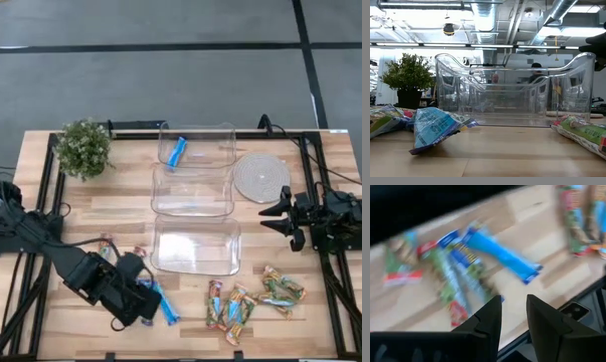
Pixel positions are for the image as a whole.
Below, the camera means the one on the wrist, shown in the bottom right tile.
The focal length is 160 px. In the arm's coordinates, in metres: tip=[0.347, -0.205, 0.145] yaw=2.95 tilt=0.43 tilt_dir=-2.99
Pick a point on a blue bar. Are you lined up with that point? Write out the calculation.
Blue bar: pixel (502, 254)
Where the gripper would land: (471, 270)
Error right in the picture ≈ 0.050 m
Error up in the picture ≈ 0.022 m
Picture right, in the arm's axes = (cos(yaw), sin(yaw)) = (cos(2.95), sin(2.95)) = (-0.982, 0.190)
Picture up, in the arm's axes = (-sin(yaw), cos(yaw)) = (-0.190, -0.982)
Move = error right · picture right + error up · picture up = 0.050 · (-0.982, 0.190) + 0.022 · (-0.190, -0.982) = (-0.053, -0.012) m
New position = tip + move = (0.347, -0.205) + (-0.053, -0.012) = (0.294, -0.217) m
Length of the move = √((-0.053)² + (-0.012)²) = 0.054 m
Lined up (within 0.02 m)? 0.054 ≥ 0.02, so no
